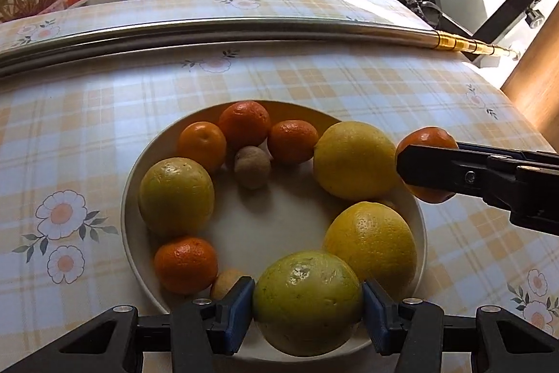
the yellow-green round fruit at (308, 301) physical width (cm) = 3.9
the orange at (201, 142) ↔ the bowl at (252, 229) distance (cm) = 6.3
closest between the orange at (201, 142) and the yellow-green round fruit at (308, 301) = yellow-green round fruit
